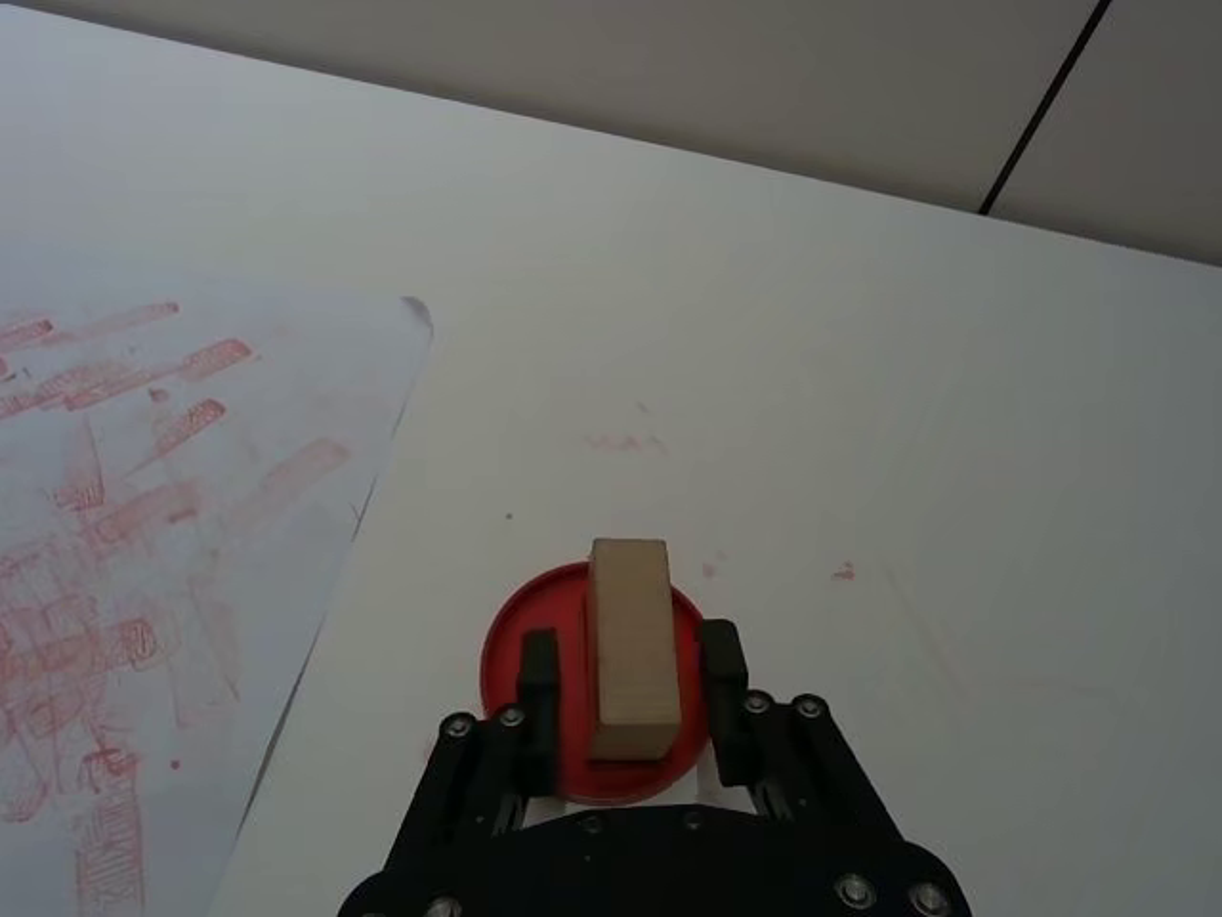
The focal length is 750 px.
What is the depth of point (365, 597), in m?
0.215
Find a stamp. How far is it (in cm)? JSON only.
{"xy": [631, 644], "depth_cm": 16.6}
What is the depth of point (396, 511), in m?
0.233
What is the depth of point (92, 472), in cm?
23.0
